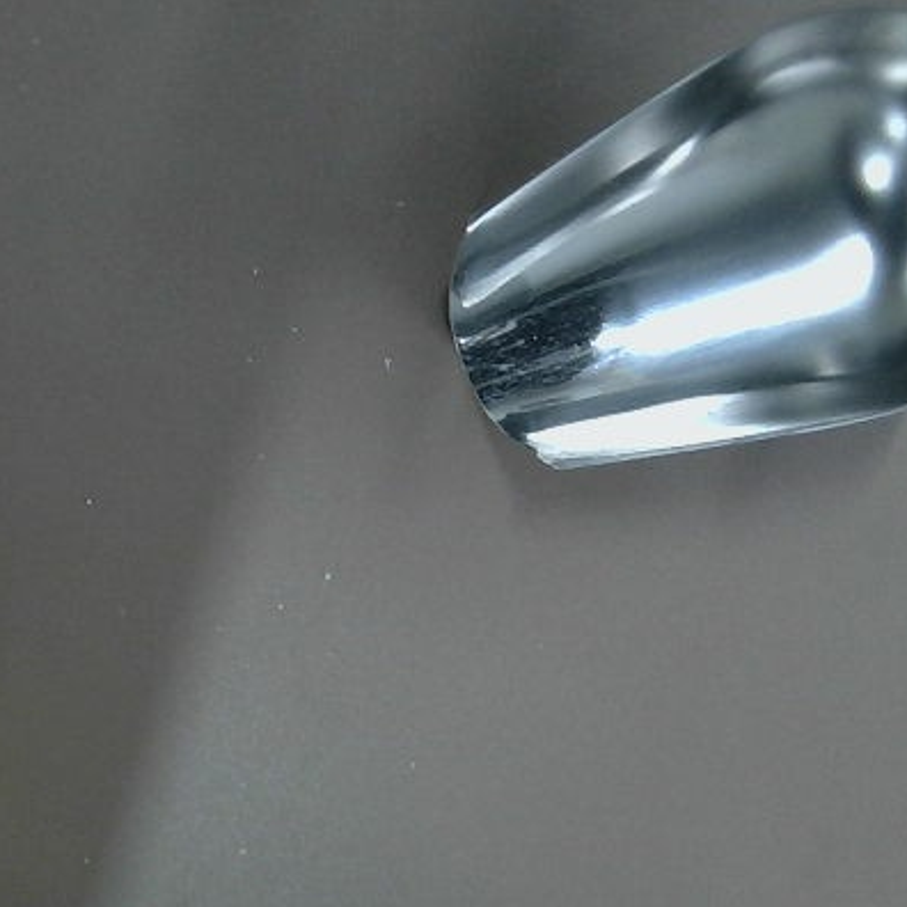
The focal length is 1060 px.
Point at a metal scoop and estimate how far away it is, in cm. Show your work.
Location: (814, 234)
Opposite edges: (722, 60), (902, 406)
Span in the image = √((902 − 722)² + (406 − 60)²) = 390 px
Real span ≈ 9.6 cm
Depth = focal length × real span ÷ span in the image = 1060 × 9.6 ÷ 390 = 26.1 cm
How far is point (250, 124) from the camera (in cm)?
28.8
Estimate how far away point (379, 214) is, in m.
0.292
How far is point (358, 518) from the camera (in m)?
0.303
